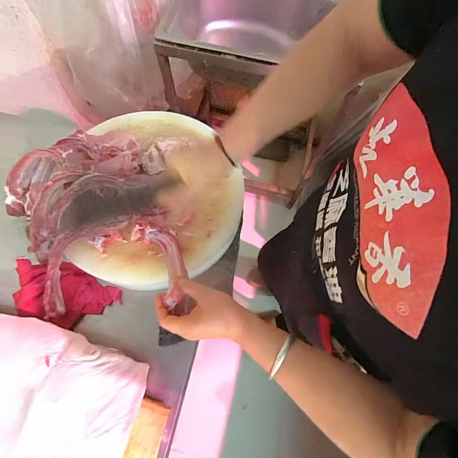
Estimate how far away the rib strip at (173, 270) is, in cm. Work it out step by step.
Opposite edges: (157, 228), (183, 315)
Real span ≈ 15.7 cm
Apparent span = √((183 − 157)² + (315 − 228)²) = 91 px
Focal length ≈ 270 px
Depth = focal length × real span ÷ apparent span = 270 × 15.7 ÷ 91 = 46.6 cm
